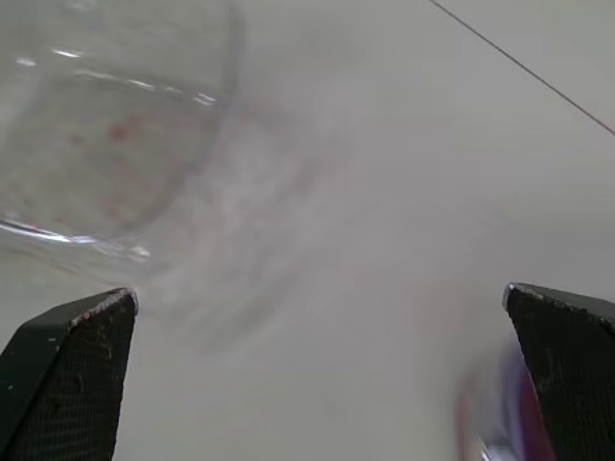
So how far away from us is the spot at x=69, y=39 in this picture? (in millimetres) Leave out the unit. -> 333
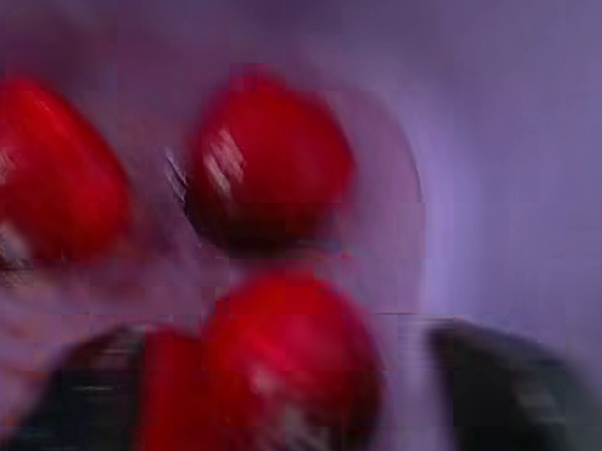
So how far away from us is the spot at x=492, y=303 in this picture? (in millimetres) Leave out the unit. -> 122
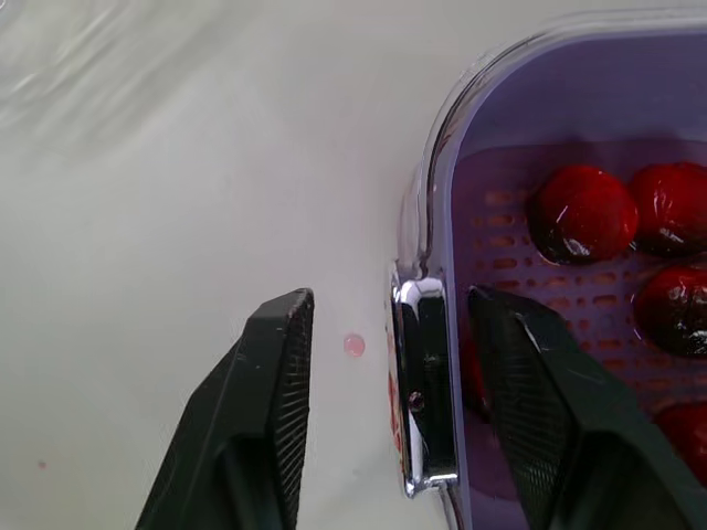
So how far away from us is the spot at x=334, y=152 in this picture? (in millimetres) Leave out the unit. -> 158
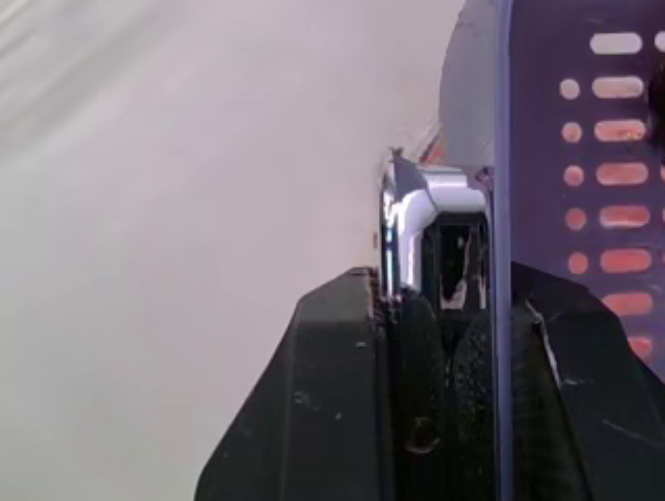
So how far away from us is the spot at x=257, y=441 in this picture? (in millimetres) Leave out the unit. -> 67
